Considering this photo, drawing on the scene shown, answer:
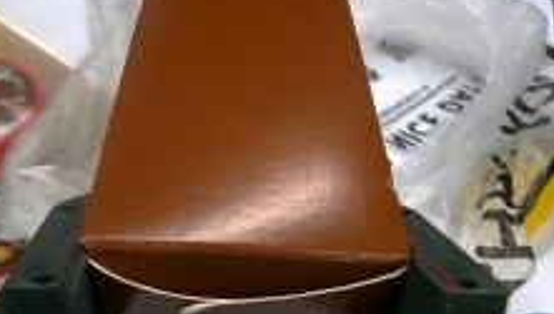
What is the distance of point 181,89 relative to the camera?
0.118m

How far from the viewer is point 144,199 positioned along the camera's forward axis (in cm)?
8.6

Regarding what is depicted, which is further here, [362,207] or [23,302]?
[362,207]

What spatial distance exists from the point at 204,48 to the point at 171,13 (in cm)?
2.5

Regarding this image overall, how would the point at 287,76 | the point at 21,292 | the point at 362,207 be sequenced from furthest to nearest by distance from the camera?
the point at 287,76, the point at 362,207, the point at 21,292

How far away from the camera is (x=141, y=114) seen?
10.7 centimetres

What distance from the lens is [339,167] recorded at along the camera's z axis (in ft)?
0.323

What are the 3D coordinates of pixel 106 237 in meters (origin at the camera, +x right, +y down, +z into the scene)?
(-0.026, 0.012, 0.080)

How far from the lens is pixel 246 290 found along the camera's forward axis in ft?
0.281

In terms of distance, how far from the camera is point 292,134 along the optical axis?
10.6cm

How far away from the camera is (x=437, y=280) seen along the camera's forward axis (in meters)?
0.079

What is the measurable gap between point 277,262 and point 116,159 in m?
0.033

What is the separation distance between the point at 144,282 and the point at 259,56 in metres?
0.071

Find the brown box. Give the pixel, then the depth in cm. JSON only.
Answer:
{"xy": [246, 104], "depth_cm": 11.5}

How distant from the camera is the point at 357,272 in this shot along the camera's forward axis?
8.6cm

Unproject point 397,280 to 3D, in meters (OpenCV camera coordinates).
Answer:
(0.018, 0.019, 0.087)

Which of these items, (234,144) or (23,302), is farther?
(234,144)
